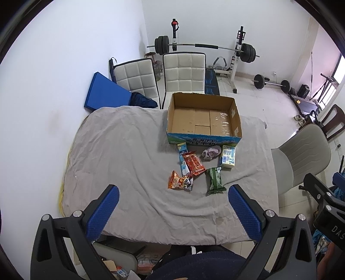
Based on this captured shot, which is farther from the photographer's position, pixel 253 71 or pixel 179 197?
pixel 253 71

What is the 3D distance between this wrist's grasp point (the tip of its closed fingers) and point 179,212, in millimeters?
409

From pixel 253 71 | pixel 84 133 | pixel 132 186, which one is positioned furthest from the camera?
pixel 253 71

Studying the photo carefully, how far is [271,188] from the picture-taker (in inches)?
19.08

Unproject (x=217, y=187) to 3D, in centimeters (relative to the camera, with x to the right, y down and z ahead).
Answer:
(17.8, 17.0, 49.2)

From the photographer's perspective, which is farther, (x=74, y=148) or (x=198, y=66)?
(x=198, y=66)

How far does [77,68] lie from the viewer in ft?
1.74

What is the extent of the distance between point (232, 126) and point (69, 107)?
892 millimetres

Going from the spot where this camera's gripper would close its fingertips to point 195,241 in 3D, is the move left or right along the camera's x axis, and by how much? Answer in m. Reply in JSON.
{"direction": "right", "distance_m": 0.084}

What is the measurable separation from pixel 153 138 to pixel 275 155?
0.97 meters

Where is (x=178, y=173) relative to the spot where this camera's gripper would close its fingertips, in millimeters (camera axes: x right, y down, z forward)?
(23, 85, 421)

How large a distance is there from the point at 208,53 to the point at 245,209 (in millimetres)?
2272

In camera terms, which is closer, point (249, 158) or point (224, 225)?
point (224, 225)

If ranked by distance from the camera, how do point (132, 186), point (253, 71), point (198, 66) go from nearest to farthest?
point (132, 186)
point (198, 66)
point (253, 71)

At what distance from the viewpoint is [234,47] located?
1.50 metres

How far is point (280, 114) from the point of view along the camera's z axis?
1627 millimetres

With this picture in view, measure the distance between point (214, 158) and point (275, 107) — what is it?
6.808ft

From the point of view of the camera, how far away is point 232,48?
59.98 inches

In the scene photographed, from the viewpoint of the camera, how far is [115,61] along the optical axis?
93.5 cm

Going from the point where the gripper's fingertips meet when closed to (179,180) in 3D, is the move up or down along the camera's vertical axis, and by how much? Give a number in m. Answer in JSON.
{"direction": "down", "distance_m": 0.109}

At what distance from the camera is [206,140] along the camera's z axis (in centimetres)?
54.7

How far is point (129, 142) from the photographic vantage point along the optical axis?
62.6 centimetres

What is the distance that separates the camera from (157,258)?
82.1 centimetres

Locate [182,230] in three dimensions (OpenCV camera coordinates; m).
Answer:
(0.037, 0.327, 0.434)

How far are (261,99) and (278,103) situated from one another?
43.1 cm

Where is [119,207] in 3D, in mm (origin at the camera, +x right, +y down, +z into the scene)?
(-225, 260, 474)

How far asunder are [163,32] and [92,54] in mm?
1383
